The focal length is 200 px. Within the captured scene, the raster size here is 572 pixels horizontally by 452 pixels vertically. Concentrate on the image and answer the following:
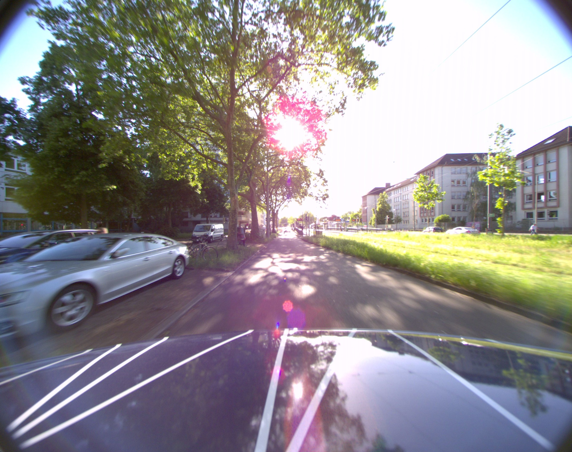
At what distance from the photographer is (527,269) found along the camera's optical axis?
254 inches

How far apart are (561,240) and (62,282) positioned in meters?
19.8

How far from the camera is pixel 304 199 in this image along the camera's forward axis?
1940 inches

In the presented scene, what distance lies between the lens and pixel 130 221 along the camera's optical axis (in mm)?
36699

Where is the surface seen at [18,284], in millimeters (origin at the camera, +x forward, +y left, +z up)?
(2752, 3684, -769)

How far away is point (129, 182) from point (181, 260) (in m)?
17.3

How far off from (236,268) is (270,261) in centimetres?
238

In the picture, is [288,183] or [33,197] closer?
[33,197]

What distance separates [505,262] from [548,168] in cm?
4637

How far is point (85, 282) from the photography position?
314 centimetres

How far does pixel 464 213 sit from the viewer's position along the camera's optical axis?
52.5m

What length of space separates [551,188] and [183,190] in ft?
190

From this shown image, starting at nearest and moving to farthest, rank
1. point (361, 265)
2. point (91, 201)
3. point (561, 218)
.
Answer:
1. point (361, 265)
2. point (91, 201)
3. point (561, 218)

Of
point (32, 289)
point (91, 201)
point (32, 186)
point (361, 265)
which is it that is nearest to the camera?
point (32, 289)

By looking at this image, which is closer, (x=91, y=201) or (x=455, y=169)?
(x=91, y=201)

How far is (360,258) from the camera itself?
31.0 feet

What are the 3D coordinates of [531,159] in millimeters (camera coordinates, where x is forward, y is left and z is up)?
(36426, -44309, 12373)

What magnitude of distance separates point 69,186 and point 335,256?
17957 millimetres

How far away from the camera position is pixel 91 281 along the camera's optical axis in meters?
3.28

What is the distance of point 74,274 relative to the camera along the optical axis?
125 inches

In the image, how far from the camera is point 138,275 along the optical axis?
13.8 feet

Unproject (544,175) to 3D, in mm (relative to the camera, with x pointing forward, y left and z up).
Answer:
(34403, -44090, 8980)
